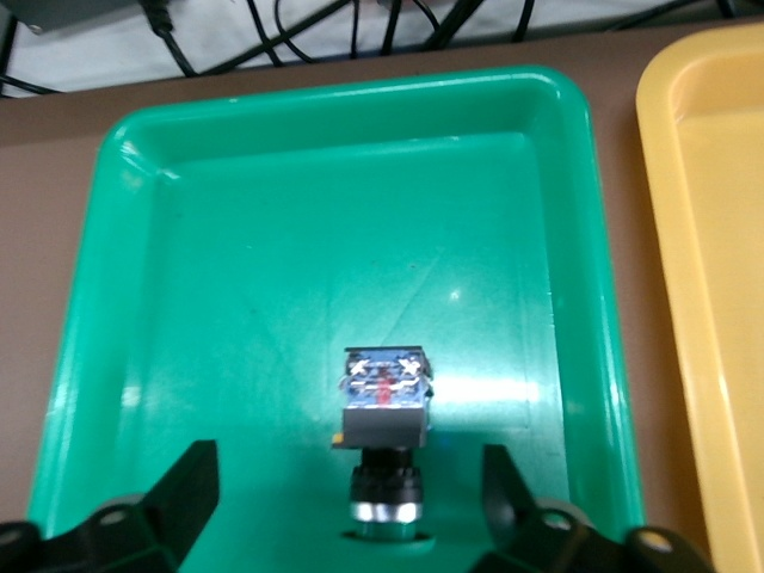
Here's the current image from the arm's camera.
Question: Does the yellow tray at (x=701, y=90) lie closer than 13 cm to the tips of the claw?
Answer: No.

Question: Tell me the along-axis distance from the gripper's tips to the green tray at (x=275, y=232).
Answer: Roughly 9.2 cm.

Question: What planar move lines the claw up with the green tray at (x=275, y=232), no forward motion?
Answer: Left by 4.7 cm; up by 8.0 cm.

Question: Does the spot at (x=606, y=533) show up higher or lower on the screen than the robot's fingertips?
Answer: Lower.

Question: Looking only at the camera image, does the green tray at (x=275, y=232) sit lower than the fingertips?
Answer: No.

